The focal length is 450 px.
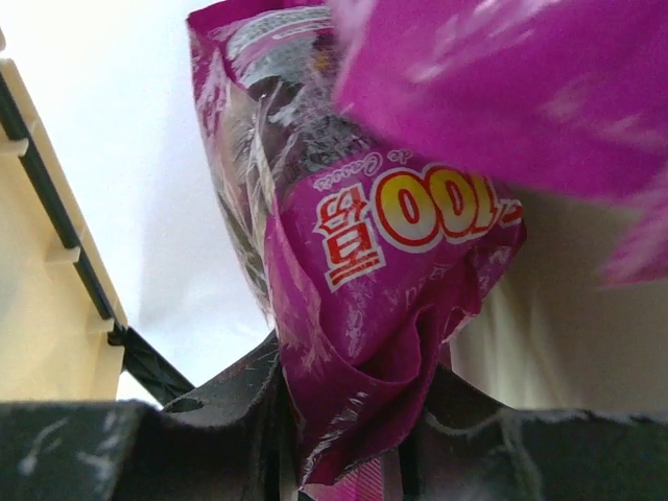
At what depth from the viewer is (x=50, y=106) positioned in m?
0.393

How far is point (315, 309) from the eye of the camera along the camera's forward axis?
3.03 inches

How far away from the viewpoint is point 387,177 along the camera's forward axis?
0.081 meters

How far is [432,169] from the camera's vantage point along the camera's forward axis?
0.083 metres

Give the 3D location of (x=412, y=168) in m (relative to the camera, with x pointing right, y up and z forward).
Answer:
(0.015, 0.015, 0.082)

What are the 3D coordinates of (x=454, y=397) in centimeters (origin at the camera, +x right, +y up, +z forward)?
(2.2, -2.6, 8.0)

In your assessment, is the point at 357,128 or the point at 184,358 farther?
the point at 184,358

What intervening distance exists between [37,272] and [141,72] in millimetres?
205

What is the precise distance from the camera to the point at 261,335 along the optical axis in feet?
1.395

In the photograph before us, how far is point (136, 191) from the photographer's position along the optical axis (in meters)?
0.401

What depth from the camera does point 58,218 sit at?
0.274 m

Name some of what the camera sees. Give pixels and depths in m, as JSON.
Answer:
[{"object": "magenta bag", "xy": [382, 252], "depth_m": 0.077}]

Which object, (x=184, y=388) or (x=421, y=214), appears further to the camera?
(x=184, y=388)

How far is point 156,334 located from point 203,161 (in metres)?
0.159

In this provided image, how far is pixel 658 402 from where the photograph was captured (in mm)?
112

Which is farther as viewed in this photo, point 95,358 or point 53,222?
point 95,358

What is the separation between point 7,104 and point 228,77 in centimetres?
16.8

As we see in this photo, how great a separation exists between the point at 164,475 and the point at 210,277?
1.262 ft
